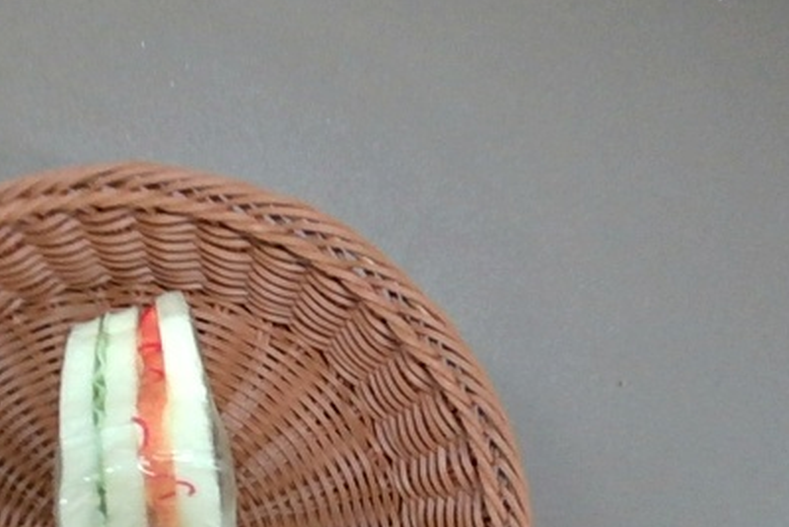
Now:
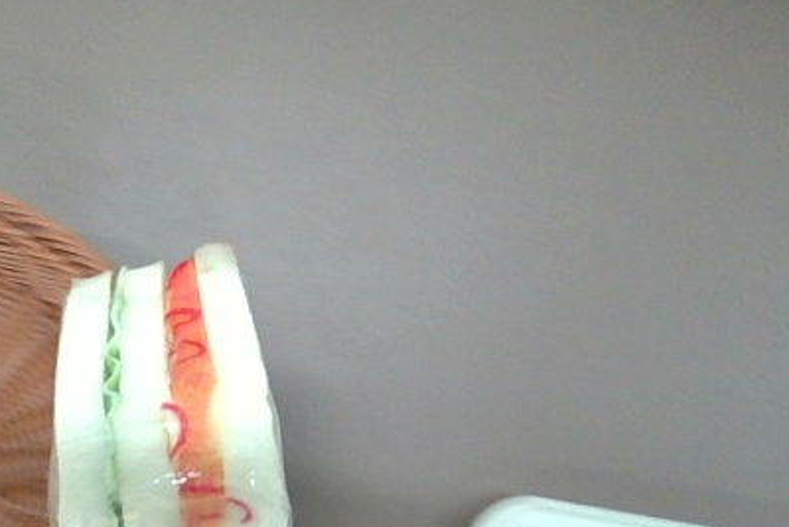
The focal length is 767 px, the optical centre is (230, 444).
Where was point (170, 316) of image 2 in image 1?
moved
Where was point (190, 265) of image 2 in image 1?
moved
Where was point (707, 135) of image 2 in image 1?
out of view
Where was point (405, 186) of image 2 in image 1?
out of view
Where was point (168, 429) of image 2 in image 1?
moved
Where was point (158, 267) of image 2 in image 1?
moved
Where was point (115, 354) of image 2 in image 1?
moved
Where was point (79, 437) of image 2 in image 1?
moved
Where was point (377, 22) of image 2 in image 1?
out of view
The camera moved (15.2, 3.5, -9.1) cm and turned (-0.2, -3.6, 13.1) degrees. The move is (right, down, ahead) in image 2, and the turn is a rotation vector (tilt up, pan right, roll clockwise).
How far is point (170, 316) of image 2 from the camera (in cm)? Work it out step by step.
In image 1: it moved, so can't triangulate
Depth by eye ~ 17.4 cm
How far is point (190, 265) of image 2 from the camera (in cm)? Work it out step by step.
In image 1: it moved, so can't triangulate
Depth by eye ~ 18.5 cm
